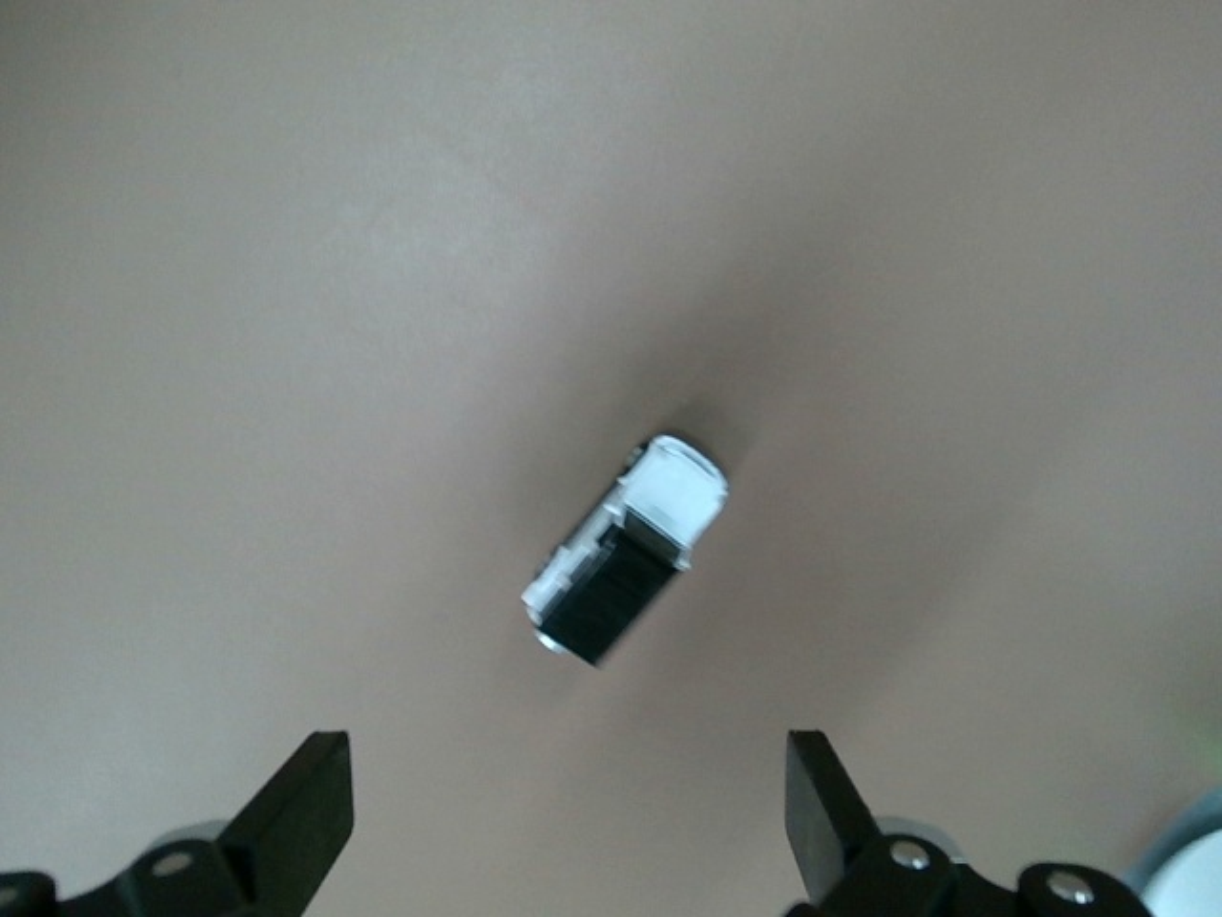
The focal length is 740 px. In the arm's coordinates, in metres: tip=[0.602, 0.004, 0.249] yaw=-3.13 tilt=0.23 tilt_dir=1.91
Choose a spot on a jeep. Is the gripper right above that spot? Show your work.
Jeep: pixel (627, 549)
Spot straight below the gripper: (562, 445)
Gap right in the picture ≈ 0.031 m
Gap up in the picture ≈ -0.042 m
Picture right, in the arm's axes = (cos(yaw), sin(yaw)) = (cos(-3.13), sin(-3.13)) = (-1.000, -0.012)
Picture up, in the arm's axes = (-sin(yaw), cos(yaw)) = (0.012, -1.000)
Move = gap right × picture right + gap up × picture up = 0.031 × (-1.000, -0.012) + (-0.042) × (0.012, -1.000) = (-0.032, 0.042) m
Goal = tip + move = (0.602, 0.004) + (-0.032, 0.042) = (0.570, 0.046) m
Distance to move = √((-0.032)² + 0.042²) = 0.053 m
Lined up (within 0.02 m)? 0.053 ≥ 0.02, so no
